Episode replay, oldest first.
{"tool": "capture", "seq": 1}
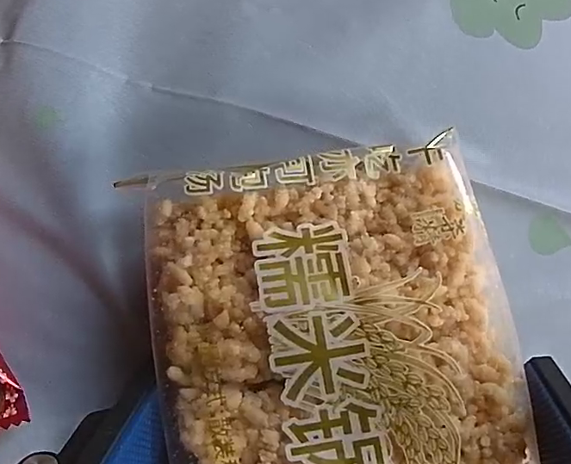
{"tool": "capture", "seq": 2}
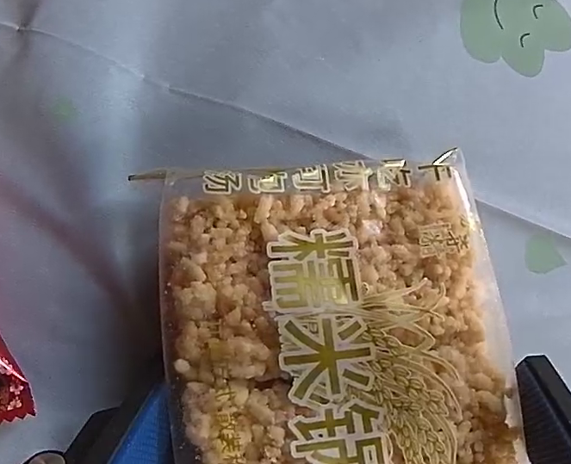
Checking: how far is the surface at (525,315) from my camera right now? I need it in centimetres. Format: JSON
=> {"value_cm": 13.2}
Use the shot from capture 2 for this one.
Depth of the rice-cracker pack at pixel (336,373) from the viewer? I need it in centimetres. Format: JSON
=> {"value_cm": 10.3}
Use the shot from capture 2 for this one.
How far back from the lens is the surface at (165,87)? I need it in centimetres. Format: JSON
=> {"value_cm": 14.1}
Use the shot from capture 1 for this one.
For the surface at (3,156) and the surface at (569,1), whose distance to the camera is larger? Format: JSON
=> {"value": "surface at (569,1)"}
